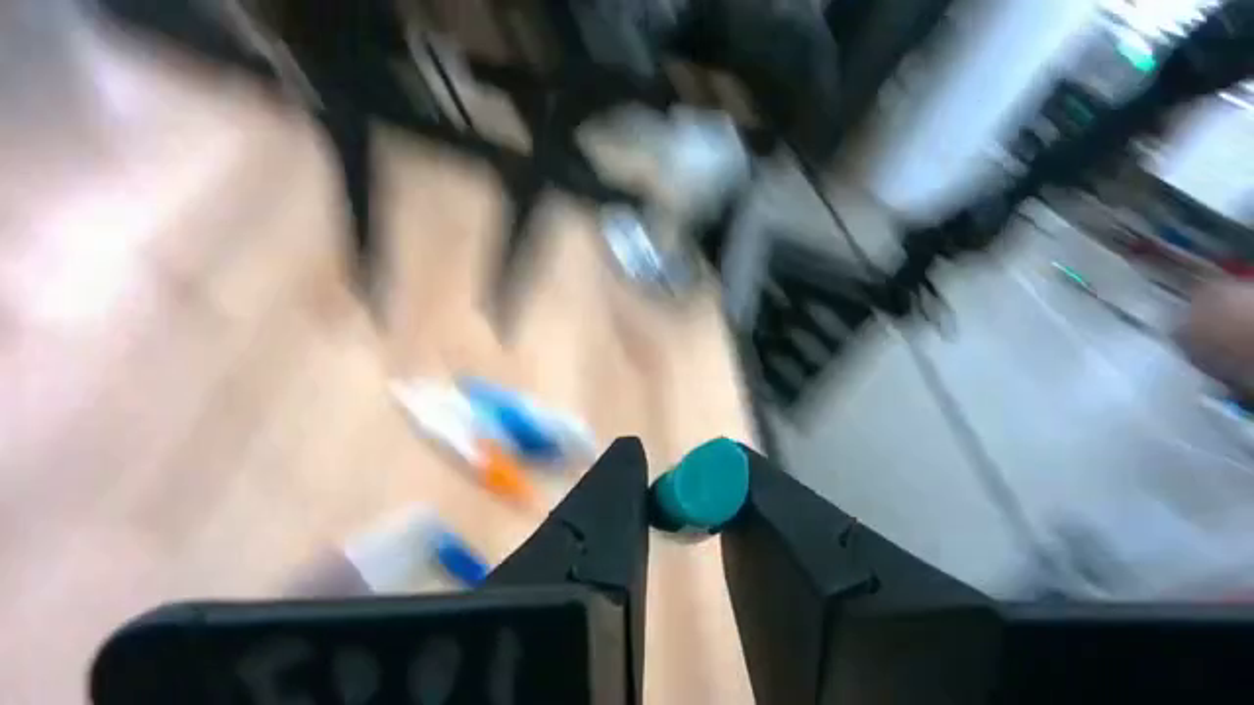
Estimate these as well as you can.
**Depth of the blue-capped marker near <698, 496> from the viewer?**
Approx. 8.4 cm

